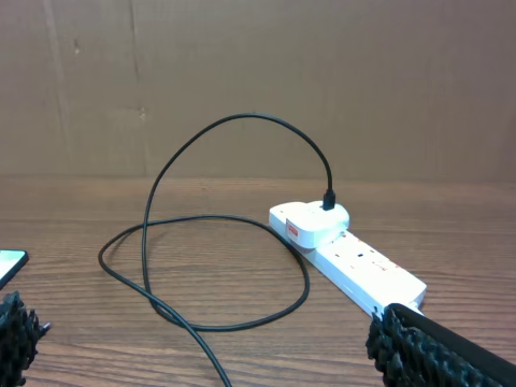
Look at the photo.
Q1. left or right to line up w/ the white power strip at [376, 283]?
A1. right

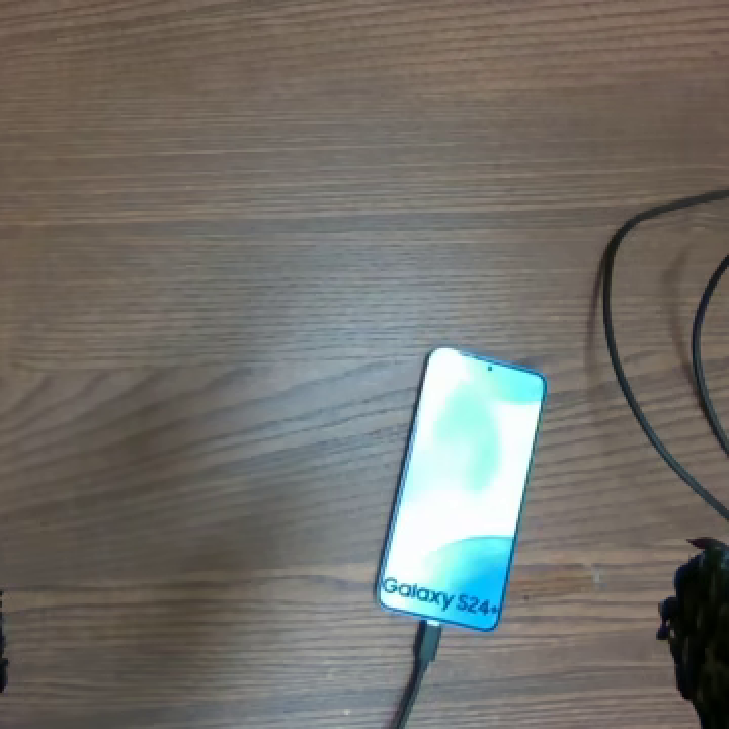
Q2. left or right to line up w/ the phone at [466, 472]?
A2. right

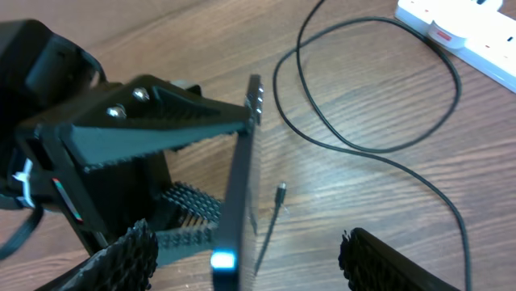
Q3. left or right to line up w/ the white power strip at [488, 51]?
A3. right

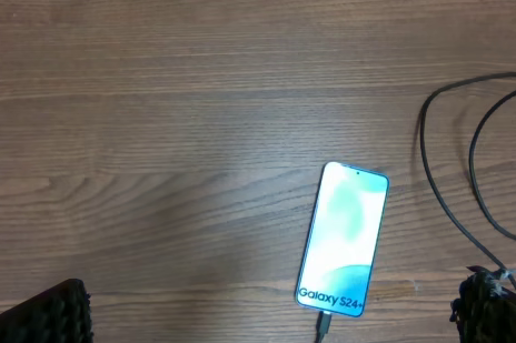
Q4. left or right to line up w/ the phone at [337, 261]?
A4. right

